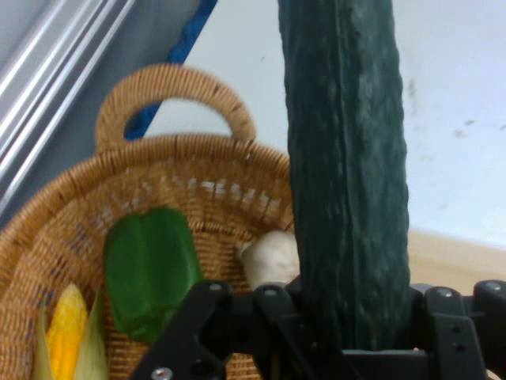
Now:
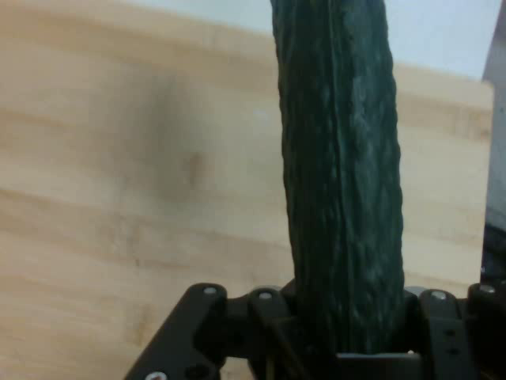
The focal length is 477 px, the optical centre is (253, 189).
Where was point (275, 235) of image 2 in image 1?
out of view
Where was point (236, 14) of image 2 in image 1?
out of view
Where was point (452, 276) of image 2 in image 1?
out of view
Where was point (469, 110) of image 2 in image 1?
out of view
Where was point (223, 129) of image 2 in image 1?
out of view
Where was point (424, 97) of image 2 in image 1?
out of view
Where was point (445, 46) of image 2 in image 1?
out of view
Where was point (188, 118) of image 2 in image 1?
out of view
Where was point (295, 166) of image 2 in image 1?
moved
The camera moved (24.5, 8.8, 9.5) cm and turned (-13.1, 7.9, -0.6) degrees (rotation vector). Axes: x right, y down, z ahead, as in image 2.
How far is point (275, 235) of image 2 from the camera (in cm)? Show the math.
In image 1: out of view, so can't triangulate
Estimated depth ≈ 29.2 cm
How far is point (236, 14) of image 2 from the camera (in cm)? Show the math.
In image 1: out of view, so can't triangulate
Estimated depth ≈ 31.7 cm
